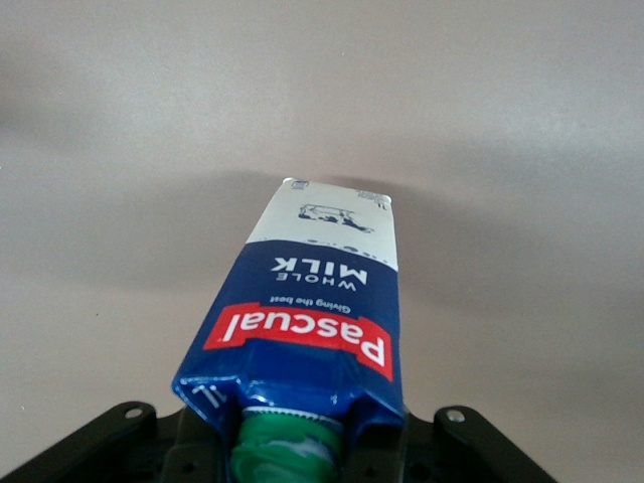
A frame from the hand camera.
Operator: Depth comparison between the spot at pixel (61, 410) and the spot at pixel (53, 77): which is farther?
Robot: spot at pixel (61, 410)
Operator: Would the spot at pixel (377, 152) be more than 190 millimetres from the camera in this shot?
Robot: yep
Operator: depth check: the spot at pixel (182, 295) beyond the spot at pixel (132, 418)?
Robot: yep
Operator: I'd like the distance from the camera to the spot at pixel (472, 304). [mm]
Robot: 386
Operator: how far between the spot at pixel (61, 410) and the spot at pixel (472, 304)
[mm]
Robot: 458
